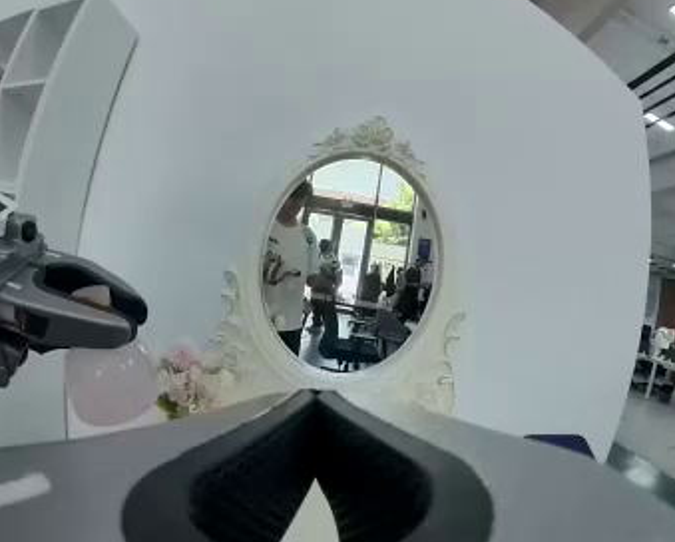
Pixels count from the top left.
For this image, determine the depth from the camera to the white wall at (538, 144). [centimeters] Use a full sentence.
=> The z-distance from the camera to the white wall at (538, 144) is 72.4 cm.
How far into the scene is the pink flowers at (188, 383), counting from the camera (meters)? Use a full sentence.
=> The pink flowers at (188, 383) is at a depth of 0.425 m.
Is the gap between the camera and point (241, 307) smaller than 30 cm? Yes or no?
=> no
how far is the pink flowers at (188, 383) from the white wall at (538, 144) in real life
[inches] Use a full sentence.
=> As the crow flies, the white wall at (538, 144) to the pink flowers at (188, 383) is 39.6 in.
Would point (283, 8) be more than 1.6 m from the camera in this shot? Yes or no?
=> no
